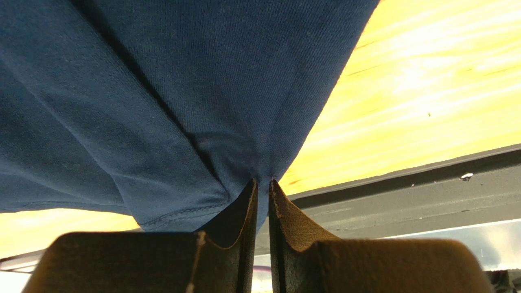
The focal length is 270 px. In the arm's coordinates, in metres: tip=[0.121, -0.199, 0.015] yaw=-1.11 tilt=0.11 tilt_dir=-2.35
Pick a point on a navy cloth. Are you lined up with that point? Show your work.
Navy cloth: pixel (165, 92)
Spot straight below the gripper: (262, 168)
Offset right in the image ≈ -0.037 m
Offset up in the image ≈ 0.063 m
Image right, in the arm's axes = (cos(yaw), sin(yaw)) = (cos(-1.11), sin(-1.11)) = (0.445, -0.896)
Image up, in the arm's axes = (-sin(yaw), cos(yaw)) = (0.896, 0.445)
Move = offset right · image right + offset up · image up = -0.037 · (0.445, -0.896) + 0.063 · (0.896, 0.445) = (0.040, 0.061) m
New position = tip + move = (0.121, -0.199) + (0.040, 0.061) = (0.161, -0.138) m
Length of the move = √(0.040² + 0.061²) = 0.073 m
Lined up (within 0.02 m)? 0.073 ≥ 0.02, so no
